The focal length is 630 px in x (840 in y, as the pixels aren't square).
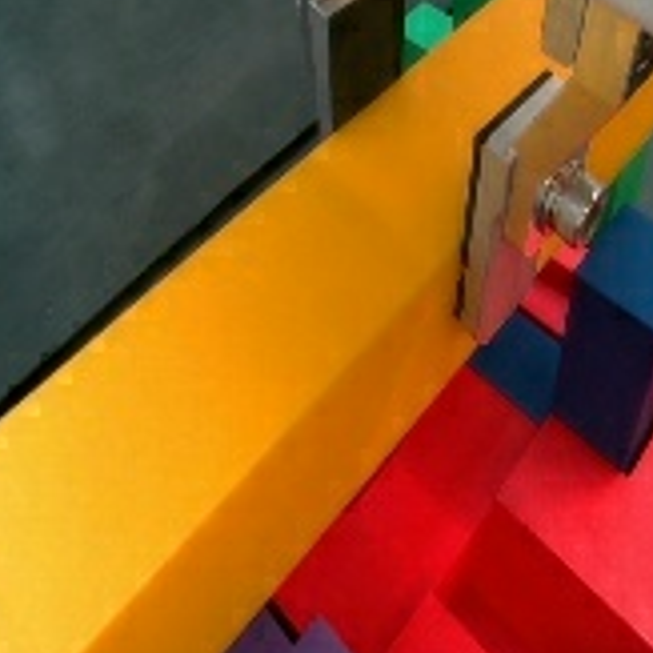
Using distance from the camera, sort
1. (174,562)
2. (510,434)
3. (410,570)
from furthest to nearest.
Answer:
(510,434) > (410,570) > (174,562)

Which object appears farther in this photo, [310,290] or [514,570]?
[514,570]

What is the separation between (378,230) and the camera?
0.410 feet

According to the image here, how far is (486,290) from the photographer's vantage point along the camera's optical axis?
0.399ft

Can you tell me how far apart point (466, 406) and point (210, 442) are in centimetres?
15.5

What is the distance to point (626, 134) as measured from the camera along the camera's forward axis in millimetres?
167

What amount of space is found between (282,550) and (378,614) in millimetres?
95

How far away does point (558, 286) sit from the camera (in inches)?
10.28

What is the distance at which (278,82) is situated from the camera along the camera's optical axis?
1.314ft

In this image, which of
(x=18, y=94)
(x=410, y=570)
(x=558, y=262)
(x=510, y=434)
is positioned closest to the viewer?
(x=410, y=570)

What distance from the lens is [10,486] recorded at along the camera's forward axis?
10.2 cm

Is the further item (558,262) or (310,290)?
(558,262)

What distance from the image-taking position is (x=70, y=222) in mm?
347

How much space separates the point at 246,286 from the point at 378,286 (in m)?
0.025

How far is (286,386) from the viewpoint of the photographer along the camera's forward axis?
0.108 meters

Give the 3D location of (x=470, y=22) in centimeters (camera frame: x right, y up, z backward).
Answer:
(3.7, 5.8, -15.8)

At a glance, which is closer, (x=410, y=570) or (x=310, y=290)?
(x=310, y=290)

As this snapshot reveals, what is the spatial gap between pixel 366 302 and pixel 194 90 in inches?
11.50

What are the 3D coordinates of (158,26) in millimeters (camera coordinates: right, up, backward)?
(-95, 128, -371)

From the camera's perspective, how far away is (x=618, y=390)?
0.616 feet

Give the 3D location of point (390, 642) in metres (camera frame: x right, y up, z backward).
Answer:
(0.021, -0.077, -0.199)

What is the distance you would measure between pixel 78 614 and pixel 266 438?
0.033 meters

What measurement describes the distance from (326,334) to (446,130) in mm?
50
